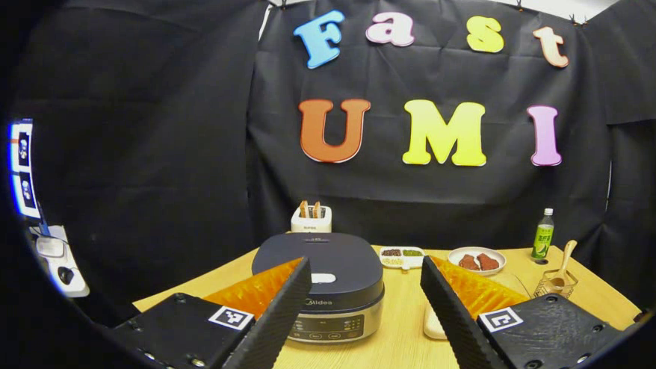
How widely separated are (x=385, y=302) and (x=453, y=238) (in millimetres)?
512

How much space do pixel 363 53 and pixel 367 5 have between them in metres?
0.35

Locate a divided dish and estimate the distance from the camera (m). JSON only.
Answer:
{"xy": [401, 255], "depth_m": 0.748}

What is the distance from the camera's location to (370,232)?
0.95 meters

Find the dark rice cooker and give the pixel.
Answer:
(321, 286)

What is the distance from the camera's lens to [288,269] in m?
0.14

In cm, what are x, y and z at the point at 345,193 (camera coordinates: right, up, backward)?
(7.0, -4.0, -96.0)

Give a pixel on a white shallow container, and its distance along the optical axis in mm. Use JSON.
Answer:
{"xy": [431, 323], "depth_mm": 346}

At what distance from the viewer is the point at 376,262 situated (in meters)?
0.37

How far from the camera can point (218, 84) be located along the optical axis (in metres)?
0.88

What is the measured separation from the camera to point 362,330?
316 millimetres

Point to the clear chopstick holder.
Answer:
(551,287)

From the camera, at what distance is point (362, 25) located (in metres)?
0.87

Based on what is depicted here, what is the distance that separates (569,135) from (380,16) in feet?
3.49

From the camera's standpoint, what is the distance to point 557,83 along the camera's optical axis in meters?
0.56

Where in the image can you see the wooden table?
[385,356]

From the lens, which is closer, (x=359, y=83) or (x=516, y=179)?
(x=516, y=179)

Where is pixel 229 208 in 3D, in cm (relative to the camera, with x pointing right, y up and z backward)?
(-45.2, -12.9, -101.6)

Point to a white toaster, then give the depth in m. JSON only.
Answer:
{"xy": [310, 222], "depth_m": 0.686}

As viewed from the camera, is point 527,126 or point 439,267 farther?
point 527,126

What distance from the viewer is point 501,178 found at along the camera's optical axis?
74.4 centimetres

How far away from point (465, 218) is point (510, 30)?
102.8 centimetres
